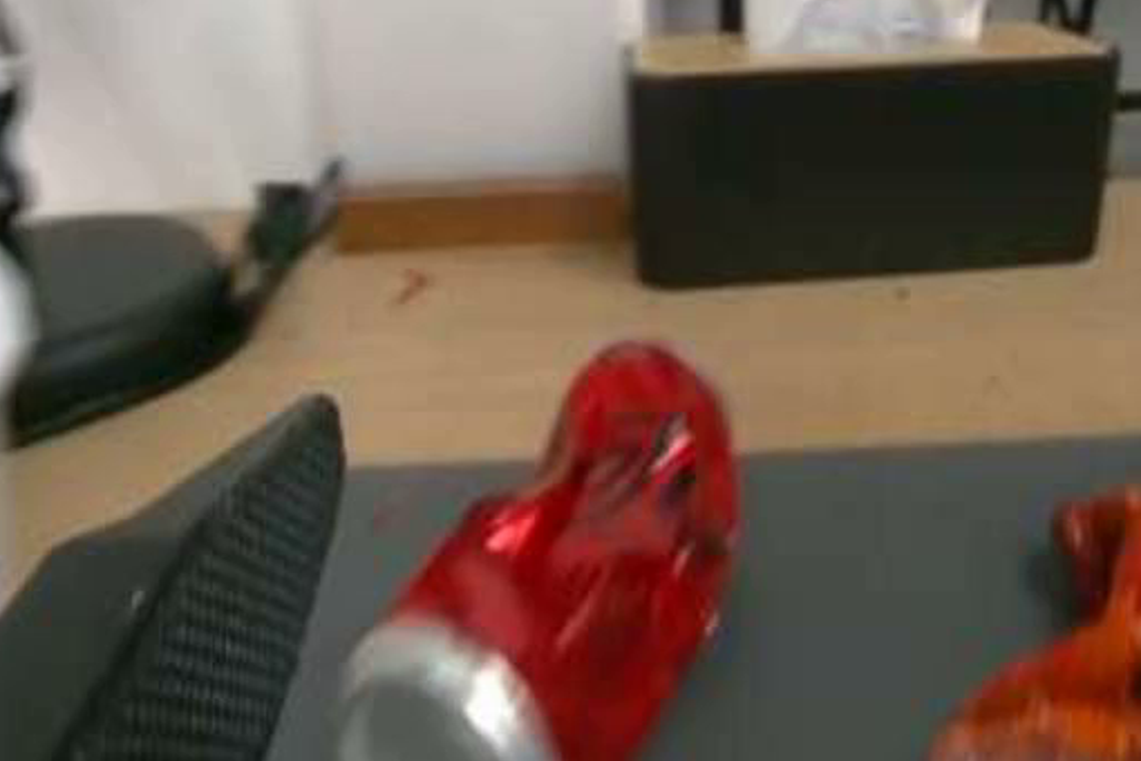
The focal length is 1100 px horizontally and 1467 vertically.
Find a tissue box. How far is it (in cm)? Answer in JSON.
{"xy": [945, 155], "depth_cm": 51.1}
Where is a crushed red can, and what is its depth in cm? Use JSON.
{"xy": [520, 670], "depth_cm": 22.3}
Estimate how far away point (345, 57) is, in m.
0.56
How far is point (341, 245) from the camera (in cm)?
57.3
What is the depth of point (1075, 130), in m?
0.52
